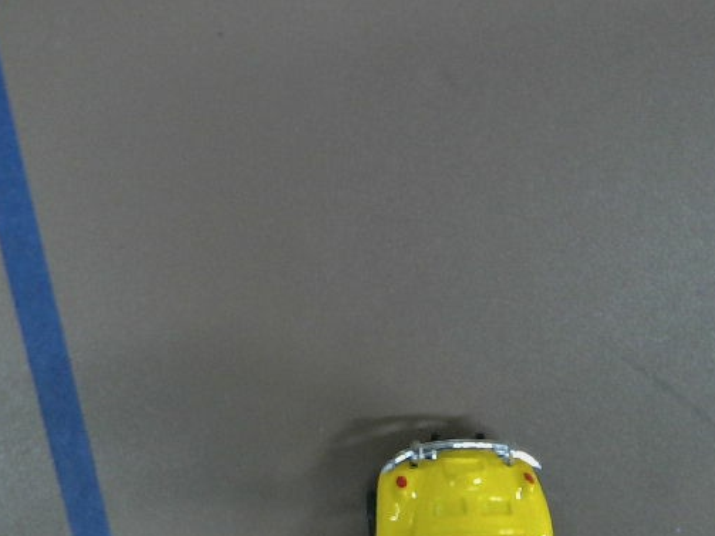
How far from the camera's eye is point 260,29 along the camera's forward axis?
167mm

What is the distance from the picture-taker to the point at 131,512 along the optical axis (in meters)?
0.18

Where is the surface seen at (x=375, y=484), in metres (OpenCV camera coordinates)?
(0.005, 0.062, 0.187)

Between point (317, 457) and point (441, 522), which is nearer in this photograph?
point (441, 522)

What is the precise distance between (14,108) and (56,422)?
0.275 ft

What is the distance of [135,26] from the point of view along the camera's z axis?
0.17m

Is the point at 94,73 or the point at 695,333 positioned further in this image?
the point at 695,333

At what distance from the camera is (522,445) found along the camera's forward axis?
18.8cm

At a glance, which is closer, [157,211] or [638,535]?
[157,211]

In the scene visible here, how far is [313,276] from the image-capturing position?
177mm

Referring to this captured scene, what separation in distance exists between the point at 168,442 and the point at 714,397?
0.16 meters

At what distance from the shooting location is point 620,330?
0.608 ft

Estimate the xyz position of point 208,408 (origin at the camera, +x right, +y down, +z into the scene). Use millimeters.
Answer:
(-41, 39, 180)

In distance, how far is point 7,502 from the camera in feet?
0.59

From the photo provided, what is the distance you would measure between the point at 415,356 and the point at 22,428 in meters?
0.11

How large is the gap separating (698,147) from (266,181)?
117 millimetres

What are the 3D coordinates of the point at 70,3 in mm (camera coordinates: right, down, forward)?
(-71, -65, 163)

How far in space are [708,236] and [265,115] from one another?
126mm

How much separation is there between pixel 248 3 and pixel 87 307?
89 millimetres

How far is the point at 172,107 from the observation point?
168mm

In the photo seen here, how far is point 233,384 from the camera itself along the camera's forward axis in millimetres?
180
